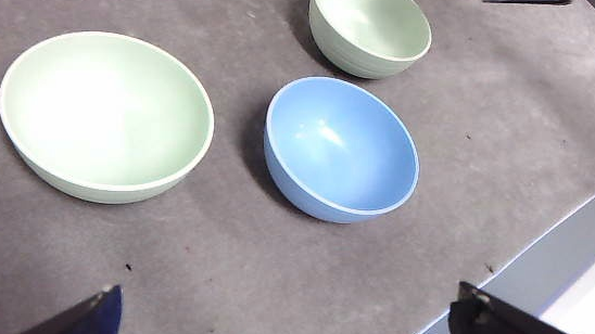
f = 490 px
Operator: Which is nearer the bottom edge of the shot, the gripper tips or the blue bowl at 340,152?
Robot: The gripper tips.
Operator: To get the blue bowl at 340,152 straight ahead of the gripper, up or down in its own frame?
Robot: Down.
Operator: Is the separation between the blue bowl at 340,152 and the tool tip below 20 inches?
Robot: Yes.
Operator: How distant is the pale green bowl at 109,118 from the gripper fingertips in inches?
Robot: 12.1 inches.
